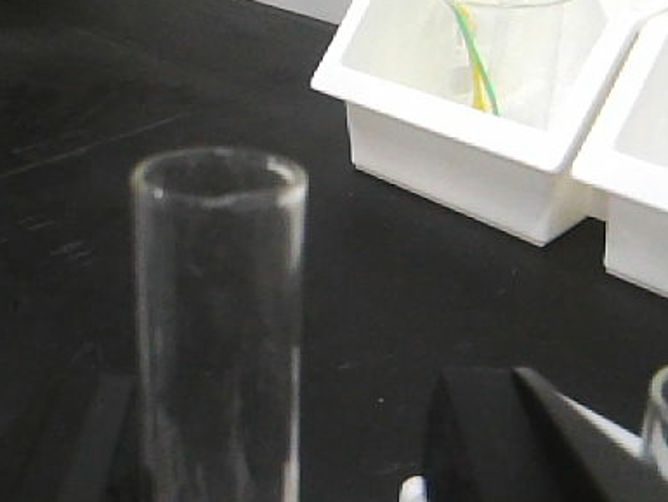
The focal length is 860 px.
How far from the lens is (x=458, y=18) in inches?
19.21

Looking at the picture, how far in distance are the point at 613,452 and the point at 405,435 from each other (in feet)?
0.768

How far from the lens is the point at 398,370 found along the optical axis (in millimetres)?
353

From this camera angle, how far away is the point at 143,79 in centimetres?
64.6

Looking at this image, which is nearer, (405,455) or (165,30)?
(405,455)

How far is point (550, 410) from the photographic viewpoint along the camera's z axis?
0.102m

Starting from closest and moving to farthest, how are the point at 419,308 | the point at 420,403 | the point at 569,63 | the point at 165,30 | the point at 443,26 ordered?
1. the point at 420,403
2. the point at 419,308
3. the point at 443,26
4. the point at 569,63
5. the point at 165,30

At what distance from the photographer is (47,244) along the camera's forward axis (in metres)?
0.434

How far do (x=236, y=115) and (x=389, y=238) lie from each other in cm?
19.2

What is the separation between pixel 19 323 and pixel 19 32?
461 mm

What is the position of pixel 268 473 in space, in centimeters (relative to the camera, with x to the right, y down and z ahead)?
(-0.8, 2.5, 10.0)

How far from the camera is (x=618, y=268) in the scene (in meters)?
0.412

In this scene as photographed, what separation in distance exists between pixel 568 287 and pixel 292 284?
33.2cm

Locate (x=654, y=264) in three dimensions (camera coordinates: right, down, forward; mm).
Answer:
(144, 6, 395)

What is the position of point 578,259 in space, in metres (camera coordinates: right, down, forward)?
(0.120, 0.004, 0.429)

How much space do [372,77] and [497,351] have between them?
171mm

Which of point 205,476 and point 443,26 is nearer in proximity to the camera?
point 205,476

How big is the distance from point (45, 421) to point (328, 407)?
24.3 centimetres

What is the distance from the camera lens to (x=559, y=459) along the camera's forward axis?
9.6 cm

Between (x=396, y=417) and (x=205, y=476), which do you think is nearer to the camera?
(x=205, y=476)

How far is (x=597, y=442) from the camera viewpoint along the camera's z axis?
9.5 cm

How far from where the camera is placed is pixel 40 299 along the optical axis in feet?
1.282

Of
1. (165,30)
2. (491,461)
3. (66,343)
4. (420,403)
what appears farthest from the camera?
(165,30)
